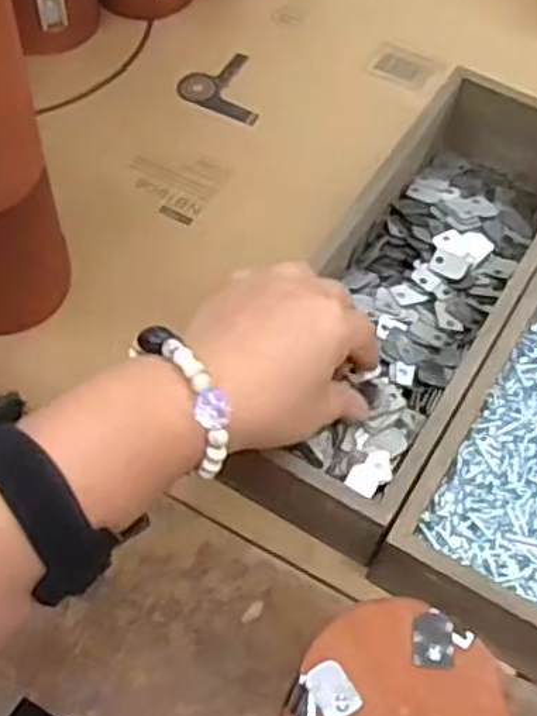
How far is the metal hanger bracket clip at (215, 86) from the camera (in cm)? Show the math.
Edges: (177, 84), (257, 121)
Physical span ≈ 6.3 cm
Apparent span = √((257 - 177)² + (121 - 84)²) = 88 px
Focal length ≈ 820 px
Distance from the camera = focal length · physical span / apparent span = 820 · 6.3 / 88 = 58.7 cm
